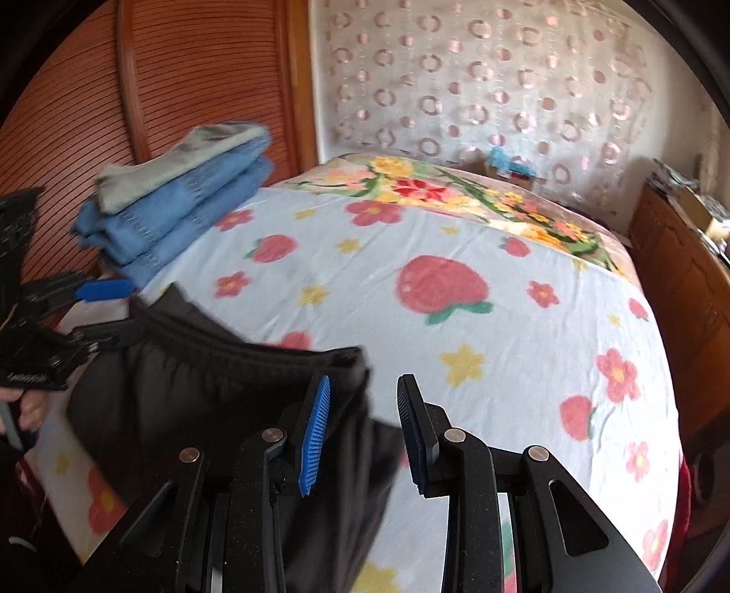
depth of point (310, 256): 25.5 centimeters
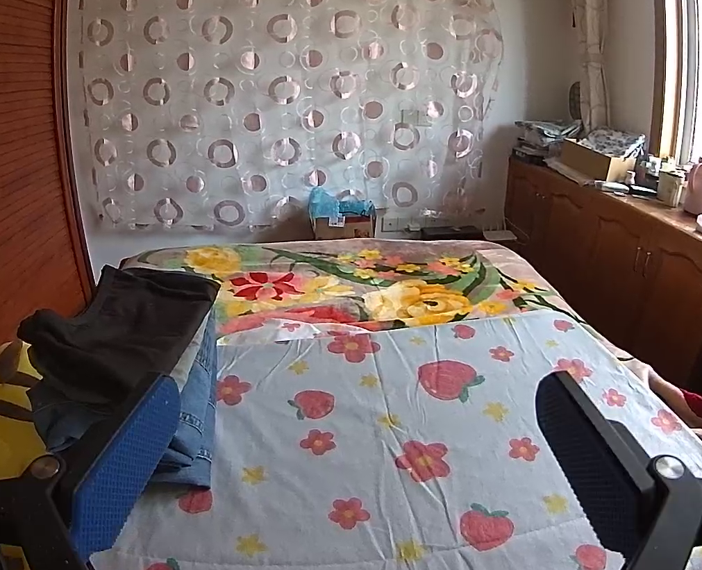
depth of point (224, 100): 185.2 centimeters
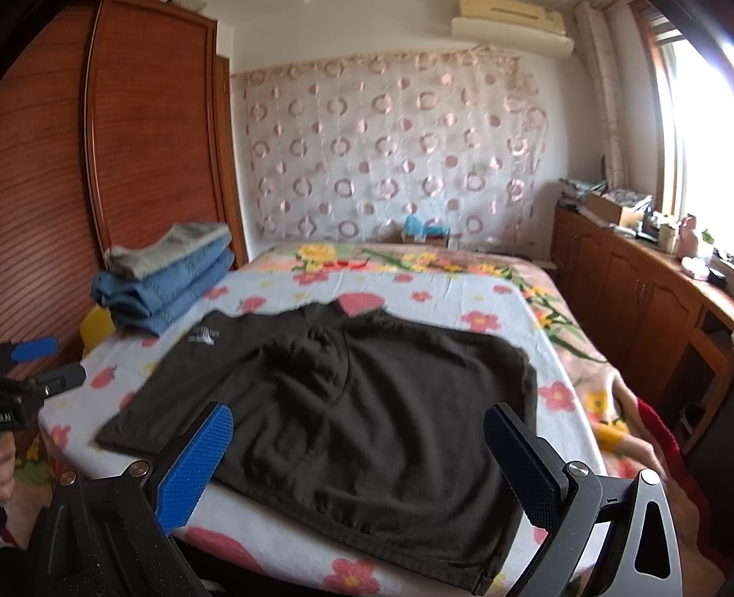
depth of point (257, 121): 193.3 centimeters
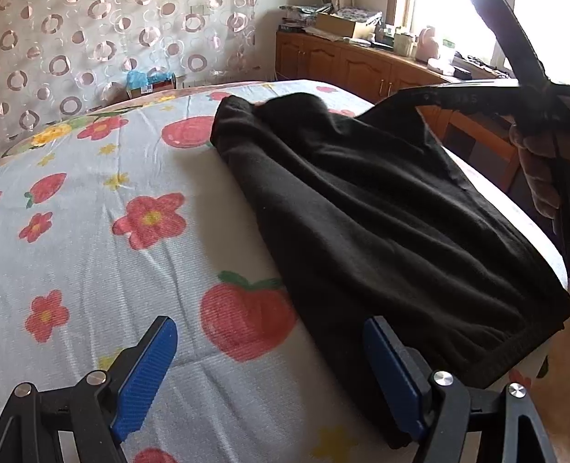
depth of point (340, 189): 19.9 centimeters
